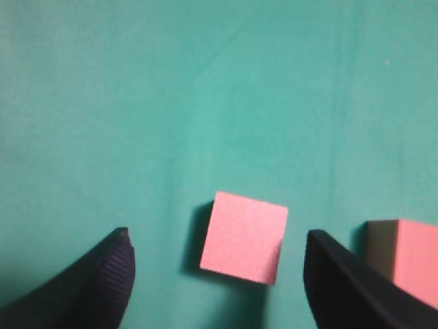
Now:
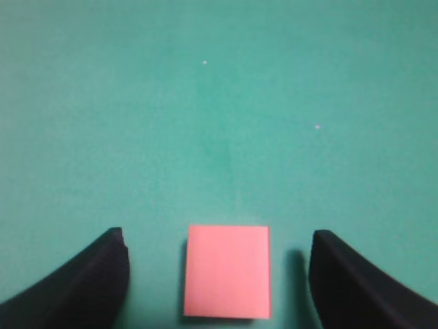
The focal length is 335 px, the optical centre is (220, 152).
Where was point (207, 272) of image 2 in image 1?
[411, 255]
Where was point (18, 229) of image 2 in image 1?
[198, 182]
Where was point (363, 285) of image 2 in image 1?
on the gripper
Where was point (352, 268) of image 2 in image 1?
on the gripper
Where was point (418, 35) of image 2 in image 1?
out of view
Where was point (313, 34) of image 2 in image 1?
out of view
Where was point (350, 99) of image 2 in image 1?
out of view
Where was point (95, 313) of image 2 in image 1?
on the gripper
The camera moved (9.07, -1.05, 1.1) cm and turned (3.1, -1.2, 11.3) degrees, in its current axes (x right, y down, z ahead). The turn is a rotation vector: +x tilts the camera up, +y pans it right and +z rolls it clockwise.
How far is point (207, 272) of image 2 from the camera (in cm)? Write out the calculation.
Match in image 1: (411, 255)
Lens distortion: small
With the camera's turn undone = (411, 255) rotated by (-3.1, 1.2, -11.3) degrees = (442, 235)
Shift in x = 442 - 207 = 235 px
Pixels from centre = 442 - 220 = 222 px
Depth = (focal length * move right - pixels from centre * move ahead) / shift = (335 * 9.07 - 222 * 1.1) / 235 = (3038.45 - 244.2) / 235 = 2794.25 / 235 = 11.9 cm
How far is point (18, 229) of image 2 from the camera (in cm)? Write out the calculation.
Match in image 1: (198, 182)
Lens distortion: small
With the camera's turn undone = (198, 182) rotated by (-3.1, 1.2, -11.3) degrees = (213, 203)
Shift in x = 213 - 18 = 195 px
Pixels from centre = 213 - 220 = -7 px
Depth = (focal length * move right - pixels from centre * move ahead) / shift = (335 * 9.07 - (-7) * 1.1) / 195 = (3038.45 - (-7.7)) / 195 = 3046.15 / 195 = 15.6 cm
